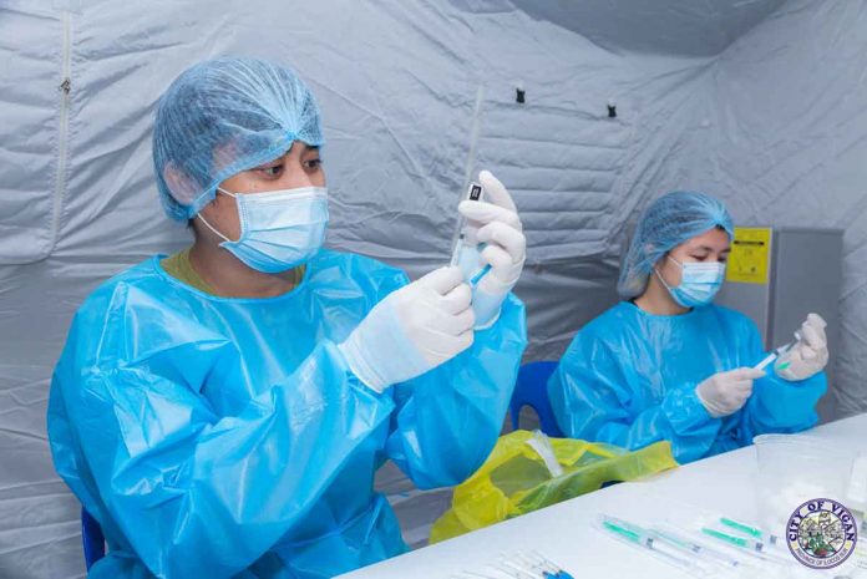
Query: Am I right that the blue surgical face mask at (278,227) is wider than 0.2 feet?
Result: yep
Query: Do you think the blue disposable gown at (663,381) or the blue surgical face mask at (278,227) is closer to the camera?
Result: the blue surgical face mask
